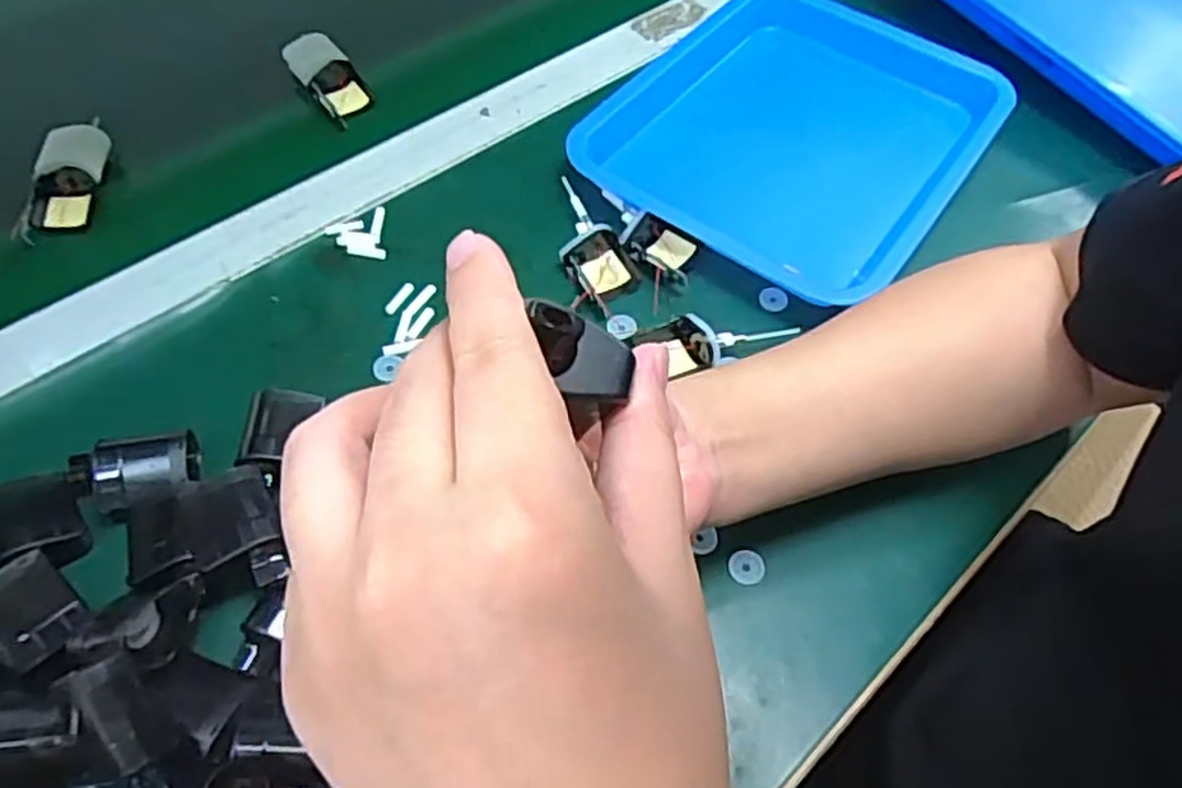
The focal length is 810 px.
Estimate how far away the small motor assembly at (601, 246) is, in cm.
50.2
